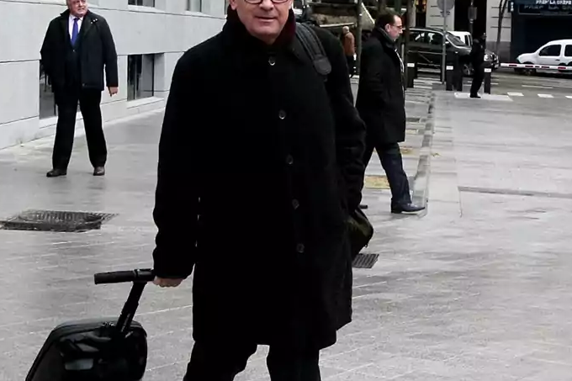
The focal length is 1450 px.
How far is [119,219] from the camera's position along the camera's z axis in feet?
38.3

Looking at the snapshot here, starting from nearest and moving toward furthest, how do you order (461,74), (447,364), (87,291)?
(447,364)
(87,291)
(461,74)

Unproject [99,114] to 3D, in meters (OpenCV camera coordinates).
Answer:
(-1.85, -0.75, 14.48)

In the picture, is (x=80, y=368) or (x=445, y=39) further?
(x=445, y=39)

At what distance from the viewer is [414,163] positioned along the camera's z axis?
59.8 feet

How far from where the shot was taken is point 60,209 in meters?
12.1

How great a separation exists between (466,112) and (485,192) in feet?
59.5

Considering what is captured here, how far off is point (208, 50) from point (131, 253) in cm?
552

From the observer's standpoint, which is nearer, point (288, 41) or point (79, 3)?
point (288, 41)

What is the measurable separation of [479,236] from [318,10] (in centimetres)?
2918

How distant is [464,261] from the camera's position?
34.4 ft

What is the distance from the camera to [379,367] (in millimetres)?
6856

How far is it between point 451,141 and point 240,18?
62.1ft

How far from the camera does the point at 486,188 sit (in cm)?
1602

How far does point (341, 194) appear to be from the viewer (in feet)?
15.5

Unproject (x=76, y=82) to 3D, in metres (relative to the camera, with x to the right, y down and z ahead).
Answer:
(-2.07, -1.07, 14.47)

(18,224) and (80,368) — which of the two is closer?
(80,368)

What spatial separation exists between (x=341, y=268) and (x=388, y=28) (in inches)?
331

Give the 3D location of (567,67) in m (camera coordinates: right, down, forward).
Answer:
(12.08, -5.28, 62.08)

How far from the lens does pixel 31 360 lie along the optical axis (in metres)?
6.74

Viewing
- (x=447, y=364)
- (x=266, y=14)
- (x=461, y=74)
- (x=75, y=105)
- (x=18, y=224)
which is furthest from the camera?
(x=461, y=74)

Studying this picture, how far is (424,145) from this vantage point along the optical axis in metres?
21.4

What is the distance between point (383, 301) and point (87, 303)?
1780 millimetres
